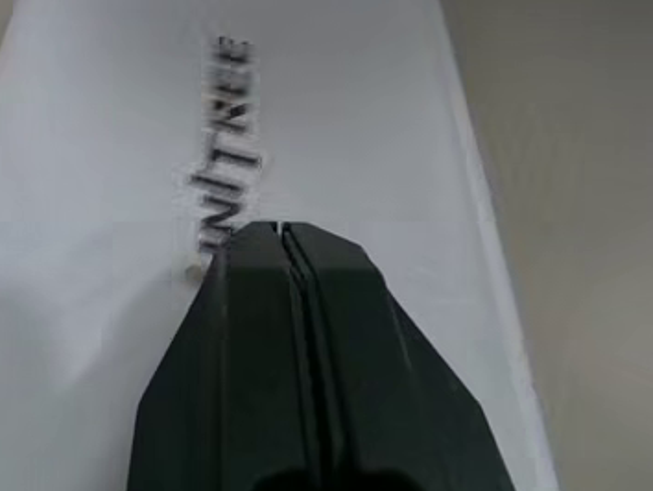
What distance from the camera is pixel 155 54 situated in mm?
123

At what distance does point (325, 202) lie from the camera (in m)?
0.107

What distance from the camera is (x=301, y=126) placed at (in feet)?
0.372

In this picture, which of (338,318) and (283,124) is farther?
(283,124)

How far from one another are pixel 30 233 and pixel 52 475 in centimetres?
3.7

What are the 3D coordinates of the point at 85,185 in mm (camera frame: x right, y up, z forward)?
(-37, 9, 107)

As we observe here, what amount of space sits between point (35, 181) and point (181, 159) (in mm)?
23

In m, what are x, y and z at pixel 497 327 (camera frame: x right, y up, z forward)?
(0.022, -0.011, 0.101)

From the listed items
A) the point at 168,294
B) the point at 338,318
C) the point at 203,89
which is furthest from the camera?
the point at 203,89

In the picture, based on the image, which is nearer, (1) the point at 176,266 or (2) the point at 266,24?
(1) the point at 176,266

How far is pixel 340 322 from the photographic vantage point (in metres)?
0.070

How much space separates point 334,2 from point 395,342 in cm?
8.4

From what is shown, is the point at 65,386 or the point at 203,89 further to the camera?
the point at 203,89

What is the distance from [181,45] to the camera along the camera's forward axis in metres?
0.124

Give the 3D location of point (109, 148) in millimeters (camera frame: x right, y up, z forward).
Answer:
(-34, 15, 111)

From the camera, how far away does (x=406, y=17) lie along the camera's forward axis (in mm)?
135

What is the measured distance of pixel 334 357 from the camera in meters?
0.066

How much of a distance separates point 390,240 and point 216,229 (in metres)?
0.025

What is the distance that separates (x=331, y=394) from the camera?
0.064 meters

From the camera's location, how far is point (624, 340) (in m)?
0.127

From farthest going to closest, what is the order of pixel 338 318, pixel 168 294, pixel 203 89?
pixel 203 89 → pixel 168 294 → pixel 338 318

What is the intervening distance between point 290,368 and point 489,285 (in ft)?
0.156
